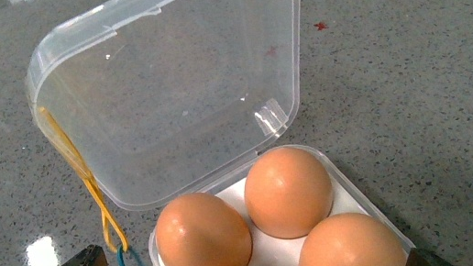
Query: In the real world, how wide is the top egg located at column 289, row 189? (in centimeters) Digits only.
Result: 3.9
